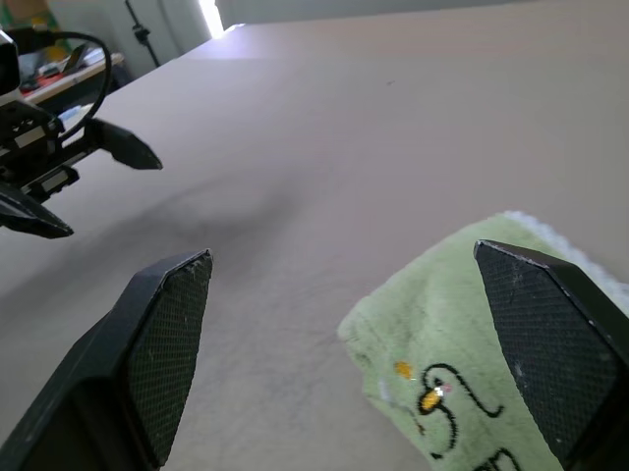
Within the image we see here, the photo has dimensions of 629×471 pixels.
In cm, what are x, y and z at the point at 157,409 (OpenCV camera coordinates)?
(-2.7, 3.1, 6.8)

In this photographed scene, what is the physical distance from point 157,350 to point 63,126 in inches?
11.74

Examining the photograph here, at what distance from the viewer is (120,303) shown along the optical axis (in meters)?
0.07

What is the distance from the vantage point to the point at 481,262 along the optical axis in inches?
4.05

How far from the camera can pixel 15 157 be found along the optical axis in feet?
0.89

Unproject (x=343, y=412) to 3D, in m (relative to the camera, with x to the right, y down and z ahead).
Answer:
(0.016, 0.083, 0.181)

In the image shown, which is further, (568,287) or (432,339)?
(432,339)

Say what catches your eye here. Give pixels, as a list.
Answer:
- towel (472,373)

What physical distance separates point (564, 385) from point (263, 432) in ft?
0.50

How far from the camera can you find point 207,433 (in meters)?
0.20

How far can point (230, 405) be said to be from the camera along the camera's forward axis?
0.20m

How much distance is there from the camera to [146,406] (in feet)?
0.21

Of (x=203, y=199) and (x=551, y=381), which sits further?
(x=203, y=199)

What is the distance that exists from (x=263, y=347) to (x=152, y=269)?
15.2 centimetres

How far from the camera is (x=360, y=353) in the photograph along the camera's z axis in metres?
0.20

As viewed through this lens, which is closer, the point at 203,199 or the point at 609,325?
the point at 609,325

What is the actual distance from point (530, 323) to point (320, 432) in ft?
0.43

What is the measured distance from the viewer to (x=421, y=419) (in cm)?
16.2
